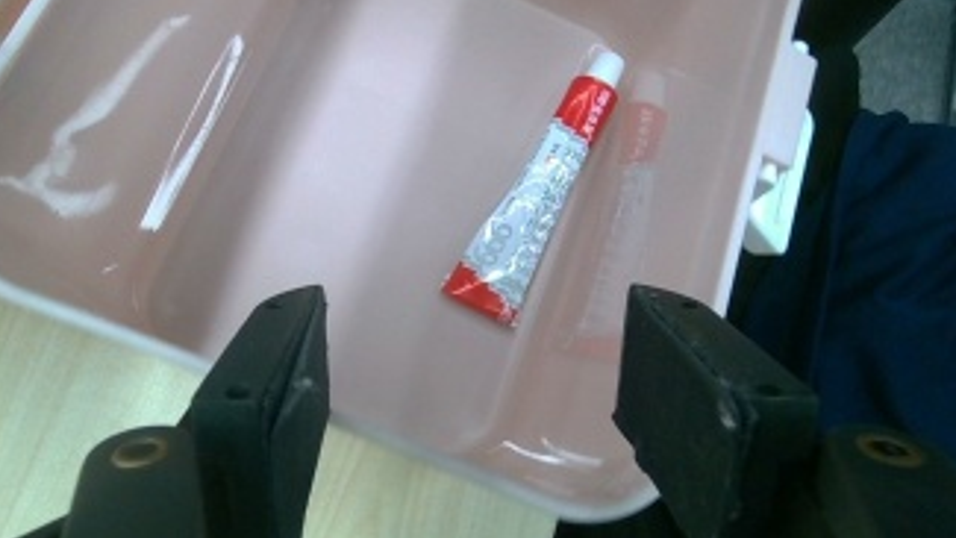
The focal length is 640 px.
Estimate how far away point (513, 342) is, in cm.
26.1
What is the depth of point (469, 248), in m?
0.261
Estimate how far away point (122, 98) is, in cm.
18.0
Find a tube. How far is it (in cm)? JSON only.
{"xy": [486, 286], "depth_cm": 25.3}
